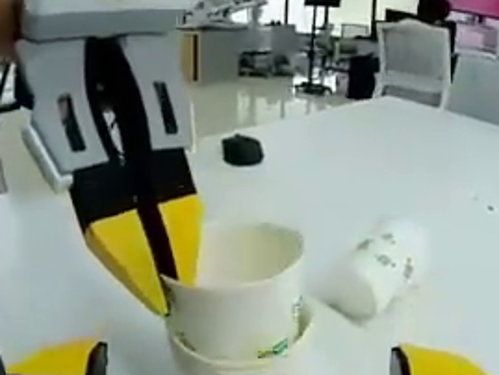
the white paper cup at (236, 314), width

5.7 centimetres or so.

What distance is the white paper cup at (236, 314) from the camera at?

About 14.8 centimetres.

